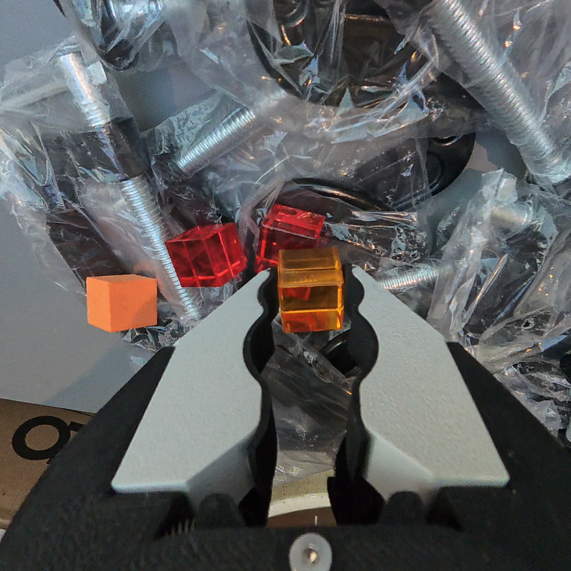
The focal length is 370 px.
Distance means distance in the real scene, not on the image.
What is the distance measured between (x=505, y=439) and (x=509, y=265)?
11.2 cm

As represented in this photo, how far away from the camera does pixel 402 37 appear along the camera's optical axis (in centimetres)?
12.0

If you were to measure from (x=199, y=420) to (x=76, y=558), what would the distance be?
0.027 m

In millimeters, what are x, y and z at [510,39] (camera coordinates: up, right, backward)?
(80, 74, -117)

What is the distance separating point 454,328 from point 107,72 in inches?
6.91

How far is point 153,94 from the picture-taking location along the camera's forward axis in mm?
171

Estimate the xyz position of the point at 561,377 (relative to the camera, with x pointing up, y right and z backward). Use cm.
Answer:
(-5.5, 16.4, -19.9)

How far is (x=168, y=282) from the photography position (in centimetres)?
19.4

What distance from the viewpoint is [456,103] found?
13.9cm

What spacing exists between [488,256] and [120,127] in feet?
0.528

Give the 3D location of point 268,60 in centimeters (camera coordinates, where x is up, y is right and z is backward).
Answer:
(7.0, -0.4, -11.9)

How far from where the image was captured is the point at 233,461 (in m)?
0.067

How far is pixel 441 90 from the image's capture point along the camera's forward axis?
0.446 ft

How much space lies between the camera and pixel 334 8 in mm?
110

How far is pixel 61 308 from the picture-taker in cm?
24.8

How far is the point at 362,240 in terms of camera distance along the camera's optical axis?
7.01 inches
